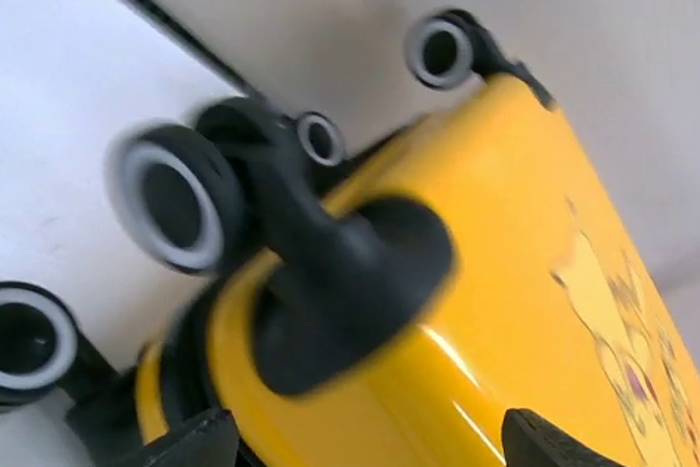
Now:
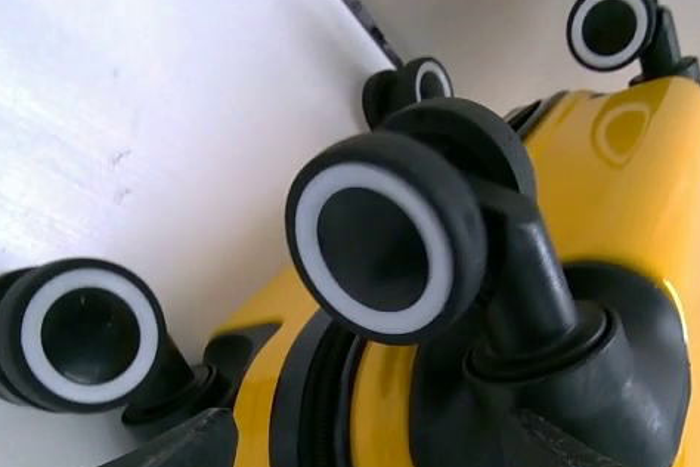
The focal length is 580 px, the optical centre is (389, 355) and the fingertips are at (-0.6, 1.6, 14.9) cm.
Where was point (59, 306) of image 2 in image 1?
out of view
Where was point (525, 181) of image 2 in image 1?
[279, 139]
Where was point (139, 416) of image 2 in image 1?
[75, 405]
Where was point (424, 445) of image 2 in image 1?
[260, 355]
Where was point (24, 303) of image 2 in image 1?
out of view
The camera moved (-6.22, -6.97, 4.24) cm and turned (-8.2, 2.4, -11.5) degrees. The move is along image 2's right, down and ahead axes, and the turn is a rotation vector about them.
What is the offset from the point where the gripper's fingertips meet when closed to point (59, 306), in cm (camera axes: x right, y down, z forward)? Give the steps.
In image 1: out of view, so can't triangulate
Depth by eye ≈ 19.2 cm
Right of the camera = (x - centre x) · depth / focal length = (59 - 389) · 19.2 / 580 = -10.9 cm
Down from the camera = (y - centre y) · depth / focal length = (306 - 355) · 19.2 / 580 = -1.6 cm
Offset = (right, down, depth) - fingertips = (-10.9, -1.6, 19.2) - (-0.6, 1.6, 14.9) = (-10.3, -3.2, 4.3) cm
If I closed now, would that point be between the fingertips? no
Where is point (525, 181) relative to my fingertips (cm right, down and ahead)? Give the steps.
In image 1: (279, 139)
Lens distortion: small
With the camera's turn undone = (279, 139) rotated by (8.2, -2.4, 11.5) degrees = (303, 15)
Parallax in x = 303 - 525 = -222 px
Pixels from centre = 303 - 389 = -86 px
Depth = (focal length · move right - pixels from centre · move ahead) / parallax = (580 · (-6.22) - (-86) · 4.24) / (-222) = (-3607.6 - (-364.64)) / (-222) = -3242.96 / (-222) = 14.6 cm
Right of the camera = (x - centre x) · depth / focal length = (525 - 389) · 14.6 / 580 = 3.4 cm
Down from the camera = (y - centre y) · depth / focal length = (181 - 355) · 14.6 / 580 = -4.4 cm
Offset = (right, down, depth) - fingertips = (3.4, -4.4, 14.6) - (-0.6, 1.6, 14.9) = (4.0, -6.0, -0.3) cm
If I closed now, would that point be between the fingertips? no
